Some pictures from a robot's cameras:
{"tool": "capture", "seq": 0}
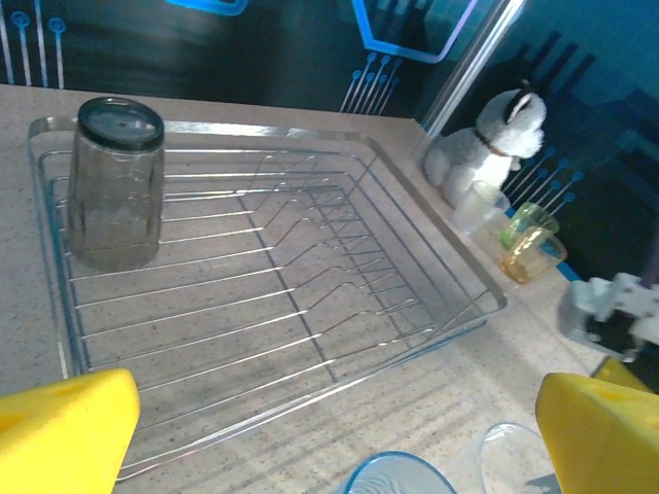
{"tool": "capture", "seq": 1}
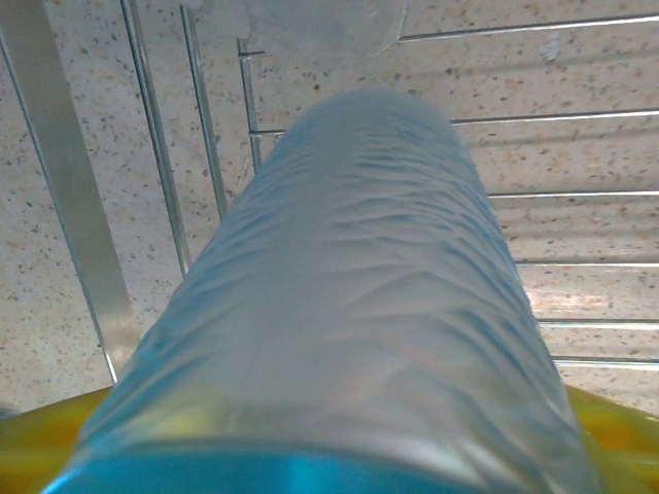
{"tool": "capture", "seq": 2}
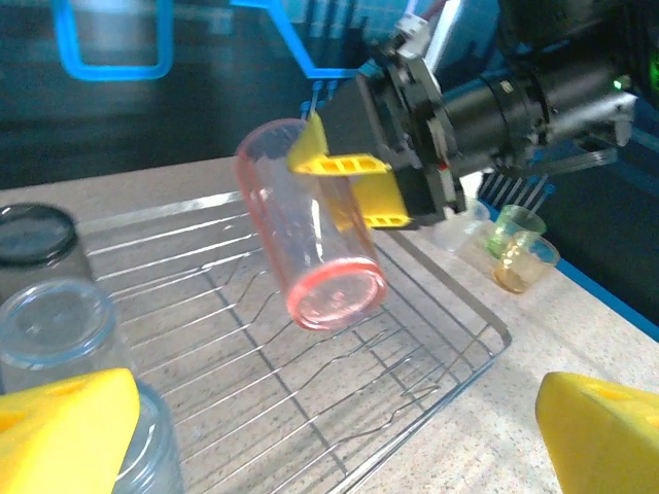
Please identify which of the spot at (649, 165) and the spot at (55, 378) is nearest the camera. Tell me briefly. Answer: The spot at (55, 378), by the look of it.
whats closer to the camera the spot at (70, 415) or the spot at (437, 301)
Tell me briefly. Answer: The spot at (70, 415), it seems.
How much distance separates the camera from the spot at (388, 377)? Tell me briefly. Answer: 17.9 inches, roughly.
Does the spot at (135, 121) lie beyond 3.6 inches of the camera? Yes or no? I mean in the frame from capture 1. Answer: Yes
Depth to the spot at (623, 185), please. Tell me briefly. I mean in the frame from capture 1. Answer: Close to 6.9 inches.
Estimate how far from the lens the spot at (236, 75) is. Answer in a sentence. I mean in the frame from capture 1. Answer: The spot at (236, 75) sits about 7.1 inches away.
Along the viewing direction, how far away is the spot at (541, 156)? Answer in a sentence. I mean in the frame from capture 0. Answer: That's 32.4 inches.
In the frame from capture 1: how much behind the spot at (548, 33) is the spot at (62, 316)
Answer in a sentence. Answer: The spot at (62, 316) is 3.5 inches farther back.
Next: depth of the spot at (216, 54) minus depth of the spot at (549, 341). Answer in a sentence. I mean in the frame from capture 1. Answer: I'd say -1.2 inches.
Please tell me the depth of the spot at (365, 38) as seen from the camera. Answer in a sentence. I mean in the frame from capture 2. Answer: It's 29.4 inches away.
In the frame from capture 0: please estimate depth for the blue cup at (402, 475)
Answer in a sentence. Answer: It's about 9.3 inches away.
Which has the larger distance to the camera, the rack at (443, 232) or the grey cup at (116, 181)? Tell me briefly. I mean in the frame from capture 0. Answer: The rack, by depth.
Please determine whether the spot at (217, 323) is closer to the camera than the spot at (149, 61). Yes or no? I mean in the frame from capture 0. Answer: Yes
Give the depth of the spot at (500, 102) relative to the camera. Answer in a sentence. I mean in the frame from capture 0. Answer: The spot at (500, 102) sits about 26.4 inches away.
